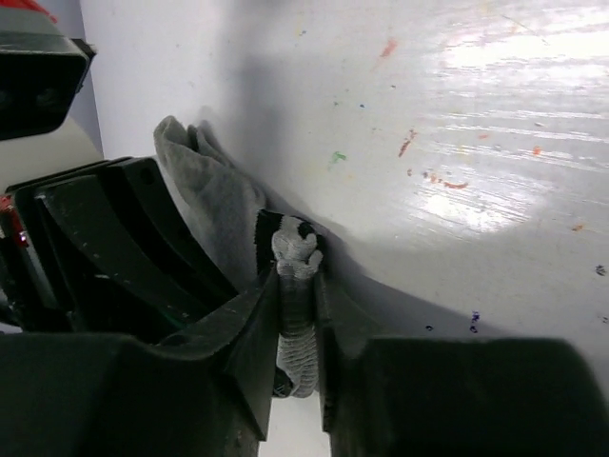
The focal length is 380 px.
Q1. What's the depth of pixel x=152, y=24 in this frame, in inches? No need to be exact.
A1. Roughly 11 inches from the viewpoint.

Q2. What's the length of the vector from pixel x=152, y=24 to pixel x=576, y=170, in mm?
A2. About 302 millimetres, straight-line.

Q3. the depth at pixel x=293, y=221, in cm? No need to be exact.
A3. 15 centimetres from the camera.

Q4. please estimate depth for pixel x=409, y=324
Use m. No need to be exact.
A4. About 0.12 metres.

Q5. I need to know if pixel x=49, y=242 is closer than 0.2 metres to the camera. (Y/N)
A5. Y

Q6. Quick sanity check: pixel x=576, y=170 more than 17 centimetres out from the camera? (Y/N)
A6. N

